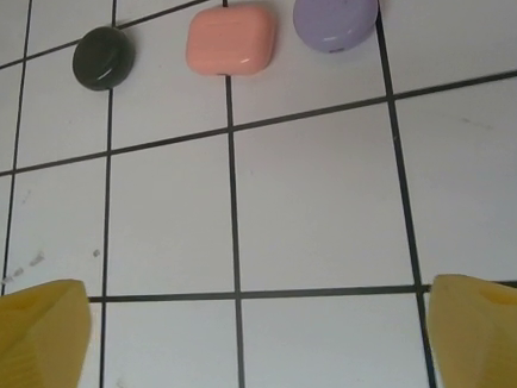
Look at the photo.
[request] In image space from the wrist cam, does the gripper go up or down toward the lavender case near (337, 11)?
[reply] Up
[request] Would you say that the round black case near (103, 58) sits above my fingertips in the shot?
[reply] Yes
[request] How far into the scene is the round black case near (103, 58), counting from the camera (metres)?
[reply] 0.34 metres
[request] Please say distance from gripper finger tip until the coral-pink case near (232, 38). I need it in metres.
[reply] 0.22 metres
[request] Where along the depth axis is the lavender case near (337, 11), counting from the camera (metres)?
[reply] 0.26 metres
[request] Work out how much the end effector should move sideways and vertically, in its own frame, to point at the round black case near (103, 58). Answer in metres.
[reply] 0.11 metres left, 0.03 metres down
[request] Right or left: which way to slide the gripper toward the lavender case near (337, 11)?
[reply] Right
